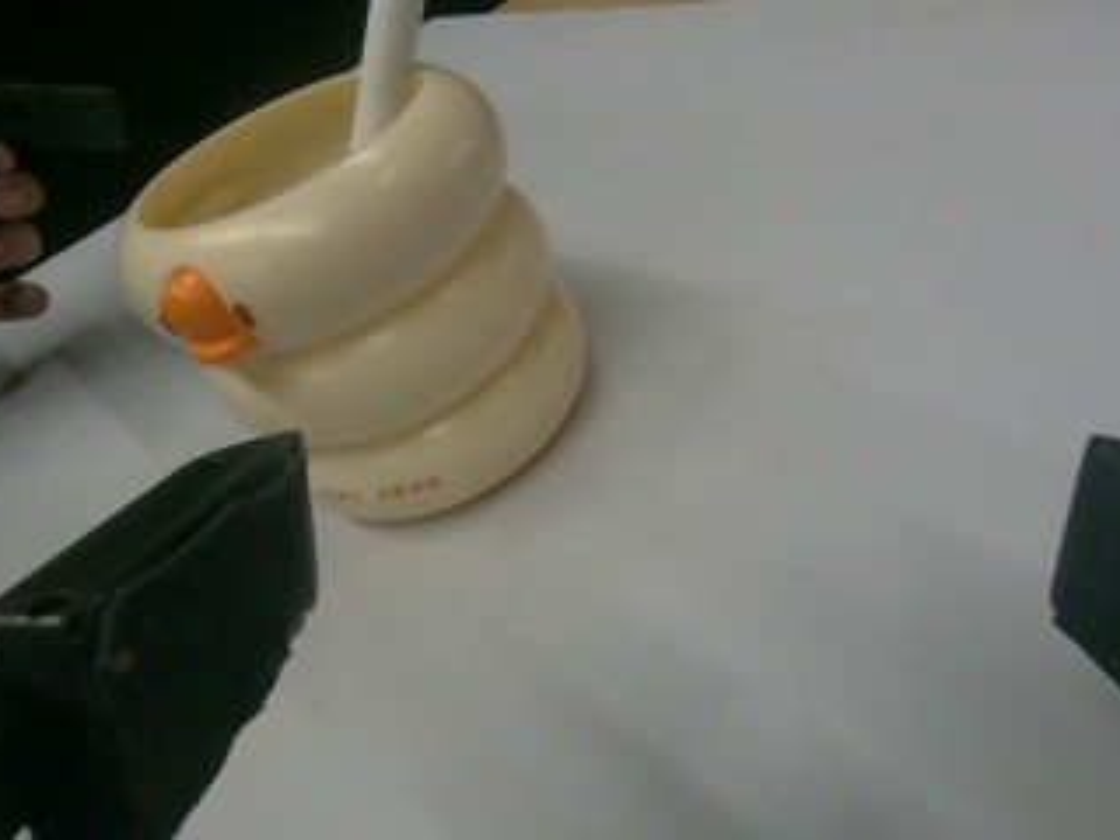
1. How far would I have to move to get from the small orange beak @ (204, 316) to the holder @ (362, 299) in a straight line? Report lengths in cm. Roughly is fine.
Approximately 3 centimeters.
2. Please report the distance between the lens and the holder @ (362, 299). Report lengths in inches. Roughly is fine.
Approximately 6 inches.
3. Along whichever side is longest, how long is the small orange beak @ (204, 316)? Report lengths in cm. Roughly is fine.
Approximately 2 centimeters.
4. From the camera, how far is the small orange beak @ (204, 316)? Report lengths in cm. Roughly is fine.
Approximately 16 centimeters.
